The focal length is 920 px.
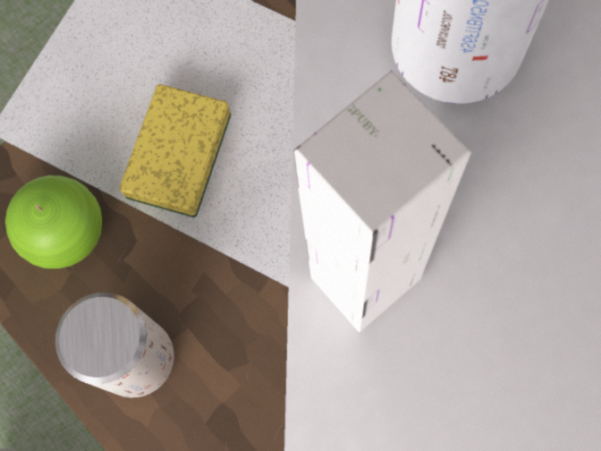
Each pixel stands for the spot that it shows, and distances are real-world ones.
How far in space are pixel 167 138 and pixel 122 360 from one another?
224mm

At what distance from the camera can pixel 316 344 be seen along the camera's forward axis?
487 millimetres

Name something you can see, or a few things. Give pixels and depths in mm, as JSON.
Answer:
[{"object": "can", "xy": [114, 345], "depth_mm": 656}, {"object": "box", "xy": [376, 197], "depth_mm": 296}, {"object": "sponge", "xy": [175, 150], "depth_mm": 794}]

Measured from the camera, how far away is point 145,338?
0.660 m

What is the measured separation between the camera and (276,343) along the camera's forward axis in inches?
30.46

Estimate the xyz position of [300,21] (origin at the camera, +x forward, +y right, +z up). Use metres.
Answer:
(0.537, 0.000, 0.119)

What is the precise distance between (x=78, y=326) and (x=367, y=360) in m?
0.263

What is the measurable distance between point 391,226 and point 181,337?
501mm

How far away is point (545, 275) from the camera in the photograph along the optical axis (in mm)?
491

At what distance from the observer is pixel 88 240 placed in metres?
0.756

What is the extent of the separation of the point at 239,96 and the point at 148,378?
0.272 metres

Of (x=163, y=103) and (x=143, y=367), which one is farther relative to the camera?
(x=163, y=103)

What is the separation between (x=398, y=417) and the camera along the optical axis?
0.475 metres

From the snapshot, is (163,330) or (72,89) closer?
(163,330)

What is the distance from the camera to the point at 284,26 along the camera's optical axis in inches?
33.48

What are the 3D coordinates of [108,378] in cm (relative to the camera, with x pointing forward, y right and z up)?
(65.1, -13.6, -10.9)

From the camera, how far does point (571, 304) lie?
48.6cm
